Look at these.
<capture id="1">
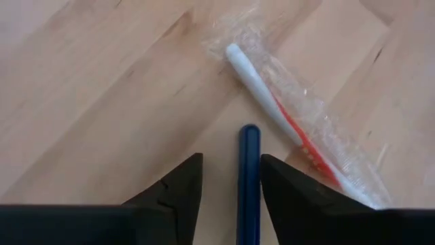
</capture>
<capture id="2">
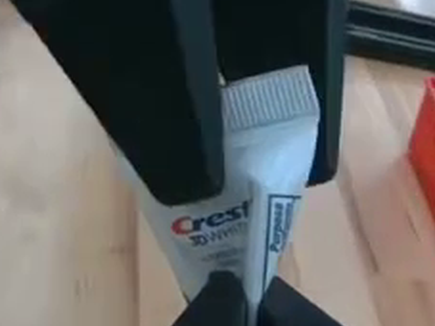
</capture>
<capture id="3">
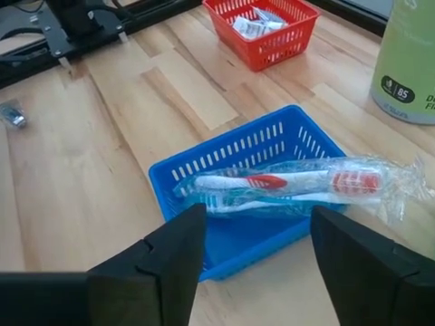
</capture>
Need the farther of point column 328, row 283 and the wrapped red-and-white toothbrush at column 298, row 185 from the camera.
wrapped red-and-white toothbrush at column 298, row 185
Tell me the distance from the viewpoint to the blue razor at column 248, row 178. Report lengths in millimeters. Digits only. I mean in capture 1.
105
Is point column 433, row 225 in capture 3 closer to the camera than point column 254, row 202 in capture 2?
Nope
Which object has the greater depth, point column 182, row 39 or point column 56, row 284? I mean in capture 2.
point column 56, row 284
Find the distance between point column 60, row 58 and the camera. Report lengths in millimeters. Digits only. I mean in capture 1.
106
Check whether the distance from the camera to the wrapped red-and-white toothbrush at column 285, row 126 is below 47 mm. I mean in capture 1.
Nope
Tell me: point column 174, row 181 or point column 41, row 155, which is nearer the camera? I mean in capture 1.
point column 174, row 181
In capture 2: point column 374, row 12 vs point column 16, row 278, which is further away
point column 374, row 12
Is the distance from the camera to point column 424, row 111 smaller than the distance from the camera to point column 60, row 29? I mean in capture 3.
Yep
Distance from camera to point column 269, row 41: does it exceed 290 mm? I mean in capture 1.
Nope
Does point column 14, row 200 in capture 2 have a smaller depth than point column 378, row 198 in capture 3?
Nope
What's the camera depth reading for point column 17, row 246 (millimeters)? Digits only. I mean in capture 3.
307
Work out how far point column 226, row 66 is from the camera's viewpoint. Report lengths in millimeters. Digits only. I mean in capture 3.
436
